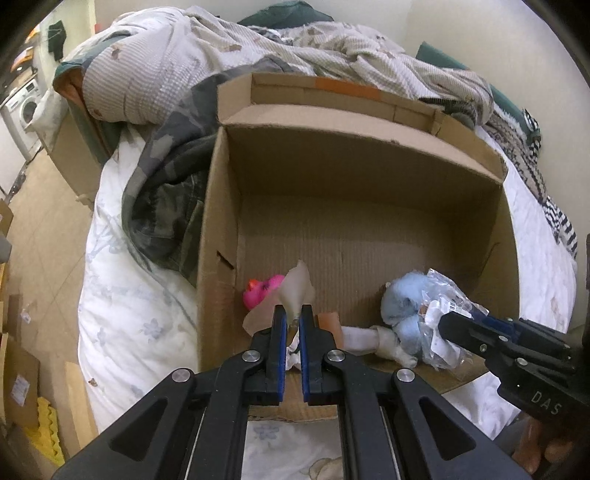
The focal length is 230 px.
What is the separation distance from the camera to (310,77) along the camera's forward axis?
243mm

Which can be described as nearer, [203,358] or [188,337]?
[203,358]

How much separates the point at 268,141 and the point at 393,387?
162 millimetres

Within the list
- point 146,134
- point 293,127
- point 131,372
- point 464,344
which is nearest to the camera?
point 464,344

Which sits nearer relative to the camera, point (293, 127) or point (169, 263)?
point (293, 127)

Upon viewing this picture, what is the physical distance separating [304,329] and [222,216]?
0.100 m

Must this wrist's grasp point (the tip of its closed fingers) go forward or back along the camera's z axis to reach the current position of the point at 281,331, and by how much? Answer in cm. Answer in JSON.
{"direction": "back", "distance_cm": 3.5}

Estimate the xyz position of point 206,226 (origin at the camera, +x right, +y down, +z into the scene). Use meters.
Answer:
(-0.047, -0.014, 0.117)

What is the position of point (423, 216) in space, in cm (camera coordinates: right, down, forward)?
(16.7, -4.5, 25.3)

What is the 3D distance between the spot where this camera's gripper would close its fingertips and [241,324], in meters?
0.092

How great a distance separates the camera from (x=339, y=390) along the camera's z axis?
0.065 metres

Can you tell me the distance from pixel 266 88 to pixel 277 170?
0.536 feet

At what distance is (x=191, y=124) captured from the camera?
22.9 centimetres

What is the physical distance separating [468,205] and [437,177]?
0.093 m

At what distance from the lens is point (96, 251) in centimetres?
21.9

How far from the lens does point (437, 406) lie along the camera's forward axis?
0.154 feet

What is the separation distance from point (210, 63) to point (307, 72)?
0.175m

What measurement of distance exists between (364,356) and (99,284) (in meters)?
0.314

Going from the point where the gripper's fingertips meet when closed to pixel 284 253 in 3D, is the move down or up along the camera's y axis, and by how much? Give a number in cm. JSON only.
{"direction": "up", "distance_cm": 3.2}

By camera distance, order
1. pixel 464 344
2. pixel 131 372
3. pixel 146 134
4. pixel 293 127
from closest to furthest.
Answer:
1. pixel 464 344
2. pixel 293 127
3. pixel 131 372
4. pixel 146 134

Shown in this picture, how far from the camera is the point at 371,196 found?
0.234m

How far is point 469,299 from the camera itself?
0.693ft

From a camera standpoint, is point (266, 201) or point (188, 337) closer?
point (188, 337)

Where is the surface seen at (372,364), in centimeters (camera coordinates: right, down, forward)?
(8.0, 11.2, 19.7)

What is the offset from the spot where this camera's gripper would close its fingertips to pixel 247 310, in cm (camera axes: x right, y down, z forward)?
(-4.2, 2.1, 7.7)

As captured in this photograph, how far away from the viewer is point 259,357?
7.9 centimetres

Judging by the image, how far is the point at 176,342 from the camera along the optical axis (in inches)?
7.33
